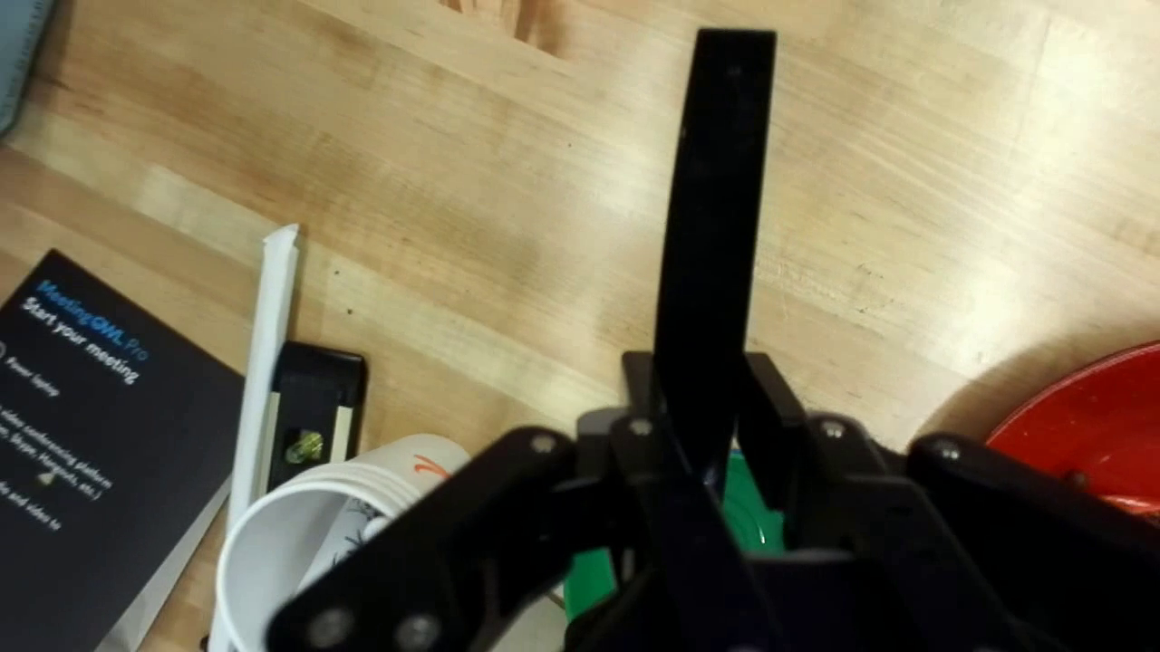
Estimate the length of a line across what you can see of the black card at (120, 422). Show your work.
Actual size: about 15.8 cm
Edges: (120, 295), (120, 616)
Apparent size = 616 - 295 = 321 px
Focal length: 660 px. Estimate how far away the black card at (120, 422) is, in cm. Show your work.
Depth = focal length * actual size / apparent size = 660 * 15.8 / 321 = 32.5 cm
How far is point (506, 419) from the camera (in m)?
0.331
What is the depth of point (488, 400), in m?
0.331
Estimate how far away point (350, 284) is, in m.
0.333
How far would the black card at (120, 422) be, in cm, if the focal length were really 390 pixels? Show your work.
Depth = focal length * actual size / apparent size = 390 * 15.8 / 321 = 19.2 cm
